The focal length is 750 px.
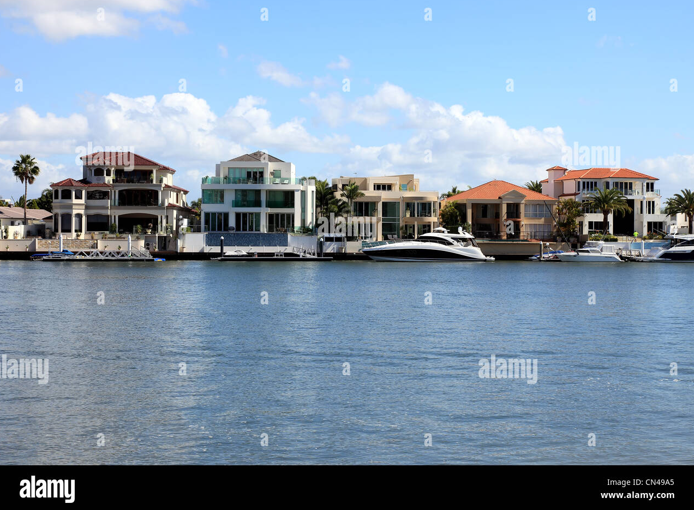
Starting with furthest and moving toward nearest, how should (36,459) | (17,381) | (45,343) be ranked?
(45,343)
(17,381)
(36,459)

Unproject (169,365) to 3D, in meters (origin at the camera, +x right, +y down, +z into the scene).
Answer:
(-6.22, 3.88, 26.18)

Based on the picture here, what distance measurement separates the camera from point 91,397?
20.8 metres

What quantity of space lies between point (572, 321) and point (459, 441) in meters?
25.8

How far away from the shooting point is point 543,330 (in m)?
36.9

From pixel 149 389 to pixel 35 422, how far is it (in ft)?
14.6

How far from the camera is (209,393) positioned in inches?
844

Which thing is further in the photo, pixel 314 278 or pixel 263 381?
pixel 314 278

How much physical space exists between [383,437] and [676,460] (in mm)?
6114

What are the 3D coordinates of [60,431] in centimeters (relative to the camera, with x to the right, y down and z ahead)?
(-655, 404, 1712)

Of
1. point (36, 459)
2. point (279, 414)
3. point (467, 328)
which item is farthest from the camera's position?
point (467, 328)

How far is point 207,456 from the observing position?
15339 mm

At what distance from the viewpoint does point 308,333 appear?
116 feet

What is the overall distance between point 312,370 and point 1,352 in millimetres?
12471

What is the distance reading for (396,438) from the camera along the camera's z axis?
16776 mm

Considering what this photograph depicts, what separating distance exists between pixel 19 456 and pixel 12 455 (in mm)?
221

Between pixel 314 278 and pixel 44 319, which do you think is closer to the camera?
pixel 44 319

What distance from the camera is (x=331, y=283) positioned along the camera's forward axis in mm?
67757

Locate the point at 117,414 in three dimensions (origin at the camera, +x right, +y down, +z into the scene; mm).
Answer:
(-5825, 4046, 18979)

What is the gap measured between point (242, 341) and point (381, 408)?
1400 centimetres

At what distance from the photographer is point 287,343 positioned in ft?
104

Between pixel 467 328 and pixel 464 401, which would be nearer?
pixel 464 401

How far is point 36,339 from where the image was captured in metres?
32.3
